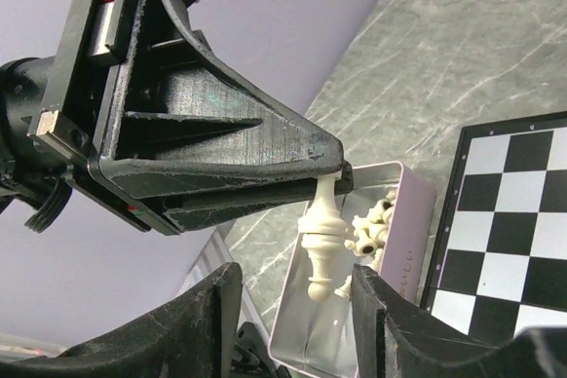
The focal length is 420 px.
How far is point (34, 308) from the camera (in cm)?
59.6
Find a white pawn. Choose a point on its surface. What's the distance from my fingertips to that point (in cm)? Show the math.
Where the fingertips would meet: pixel (295, 277), depth ≈ 14.9 cm
White pawn: pixel (322, 226), depth ≈ 14.8 cm
Forward = object depth - fingertip depth = 14.8 - 14.9 = -0.1 cm
Right of the fingertips ≈ 1.0 cm
Down from the fingertips ≈ -1.8 cm
Straight-line distance = √(forward² + right² + down²) = √((-0.1)² + 1.0² + (-1.8)²) = 2.1 cm
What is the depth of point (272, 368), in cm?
44.9
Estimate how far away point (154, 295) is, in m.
0.672
